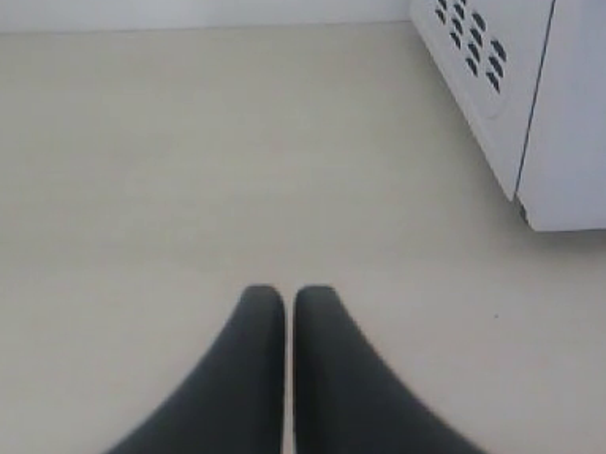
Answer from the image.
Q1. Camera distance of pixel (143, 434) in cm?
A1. 7.4 cm

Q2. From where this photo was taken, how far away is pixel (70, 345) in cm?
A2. 37.1 cm

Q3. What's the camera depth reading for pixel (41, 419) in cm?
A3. 33.9 cm

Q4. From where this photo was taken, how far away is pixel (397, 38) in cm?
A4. 64.5 cm

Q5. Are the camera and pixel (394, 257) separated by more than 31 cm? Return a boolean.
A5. true

